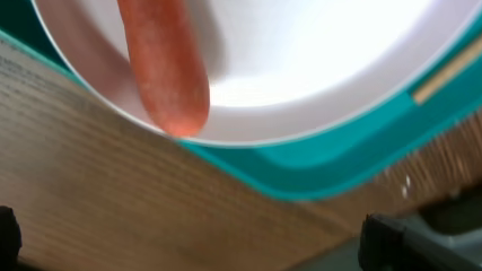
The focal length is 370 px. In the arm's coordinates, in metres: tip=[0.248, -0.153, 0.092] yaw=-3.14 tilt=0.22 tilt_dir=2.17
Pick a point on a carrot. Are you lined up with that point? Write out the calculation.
Carrot: at (165, 61)
Going straight down, the gripper lands at: (168, 82)
Gap right in the image ≈ -0.001 m
Gap up in the image ≈ 0.009 m
Image right, in the arm's axes = (cos(yaw), sin(yaw)) = (cos(-3.14), sin(-3.14)) = (-1.000, -0.002)
Image up, in the arm's axes = (-sin(yaw), cos(yaw)) = (0.002, -1.000)
Move = gap right · image right + gap up · image up = -0.001 · (-1.000, -0.002) + 0.009 · (0.002, -1.000) = (0.001, -0.009) m
Goal = tip + move = (0.248, -0.153) + (0.001, -0.009) = (0.249, -0.162) m
Length of the move = √(0.001² + (-0.009)²) = 0.009 m
Lined up (within 0.02 m)? 0.009 < 0.02, so yes
